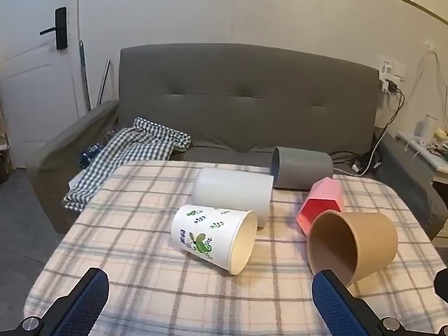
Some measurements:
<question>How broad is the grey cup near (302, 168)?
A: 3.3 cm B: 4.8 cm C: 10.1 cm D: 6.9 cm</question>
<answer>D</answer>
